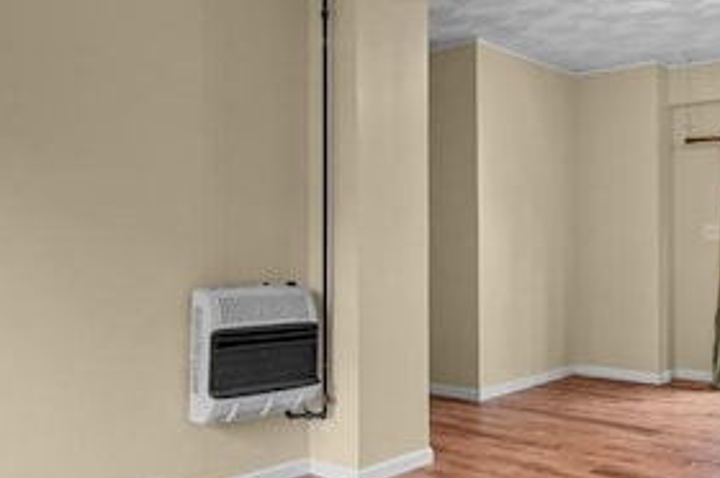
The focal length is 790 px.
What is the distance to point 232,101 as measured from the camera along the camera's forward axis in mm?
3833

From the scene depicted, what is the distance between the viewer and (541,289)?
680 cm

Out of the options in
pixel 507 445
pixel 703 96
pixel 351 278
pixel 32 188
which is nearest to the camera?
pixel 32 188

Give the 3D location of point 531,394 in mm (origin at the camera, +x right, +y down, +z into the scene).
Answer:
(1413, 1272, 6356)

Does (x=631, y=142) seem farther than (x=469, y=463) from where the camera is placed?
Yes

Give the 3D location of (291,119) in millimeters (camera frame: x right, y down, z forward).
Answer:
(-334, -611, 4082)

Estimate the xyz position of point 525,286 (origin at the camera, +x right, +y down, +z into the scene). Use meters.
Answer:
(1.43, 0.41, 6.63)

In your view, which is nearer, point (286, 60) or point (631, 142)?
point (286, 60)

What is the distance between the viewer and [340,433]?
4.07 meters

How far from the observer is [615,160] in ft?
22.8

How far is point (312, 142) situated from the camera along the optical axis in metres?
4.15

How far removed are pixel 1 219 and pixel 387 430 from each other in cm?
212

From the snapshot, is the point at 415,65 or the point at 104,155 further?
the point at 415,65

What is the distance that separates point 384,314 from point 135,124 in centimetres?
155

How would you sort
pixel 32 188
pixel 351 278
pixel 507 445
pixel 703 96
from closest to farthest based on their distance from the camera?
pixel 32 188
pixel 351 278
pixel 507 445
pixel 703 96

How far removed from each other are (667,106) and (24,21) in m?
5.45

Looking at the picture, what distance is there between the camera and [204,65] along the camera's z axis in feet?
12.2

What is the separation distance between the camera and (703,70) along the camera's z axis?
6.65 metres

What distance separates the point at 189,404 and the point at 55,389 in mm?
633

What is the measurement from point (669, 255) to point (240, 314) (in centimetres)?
463

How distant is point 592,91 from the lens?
7.11m

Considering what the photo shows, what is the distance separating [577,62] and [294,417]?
4244mm

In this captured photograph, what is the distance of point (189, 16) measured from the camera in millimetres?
3671
